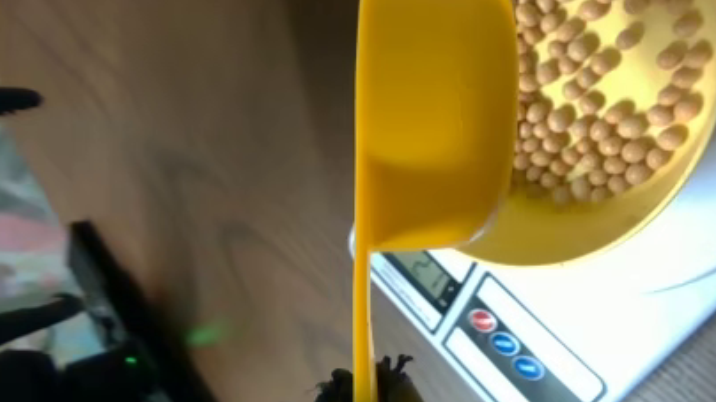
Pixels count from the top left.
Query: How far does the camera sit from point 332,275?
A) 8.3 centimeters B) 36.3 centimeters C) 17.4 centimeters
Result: B
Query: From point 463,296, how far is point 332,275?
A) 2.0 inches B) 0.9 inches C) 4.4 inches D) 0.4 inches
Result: C
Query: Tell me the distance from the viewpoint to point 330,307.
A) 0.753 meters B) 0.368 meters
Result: B
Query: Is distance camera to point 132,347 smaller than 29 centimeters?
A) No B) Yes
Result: A
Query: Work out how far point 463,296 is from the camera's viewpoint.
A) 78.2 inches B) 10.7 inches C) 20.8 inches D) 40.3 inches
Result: B
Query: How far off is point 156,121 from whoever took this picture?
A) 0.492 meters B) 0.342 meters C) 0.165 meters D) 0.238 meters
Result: A
